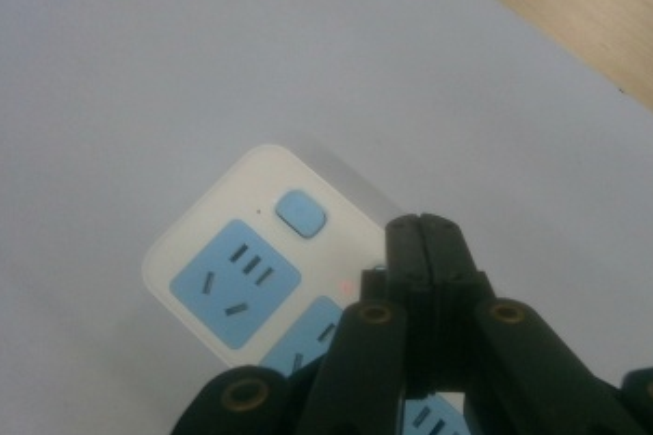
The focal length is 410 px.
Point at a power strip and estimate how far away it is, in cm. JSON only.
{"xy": [255, 263], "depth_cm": 14.3}
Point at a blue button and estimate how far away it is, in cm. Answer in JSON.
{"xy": [300, 210], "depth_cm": 14.8}
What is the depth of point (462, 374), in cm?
8.2
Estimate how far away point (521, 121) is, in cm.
19.5
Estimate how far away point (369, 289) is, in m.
0.09
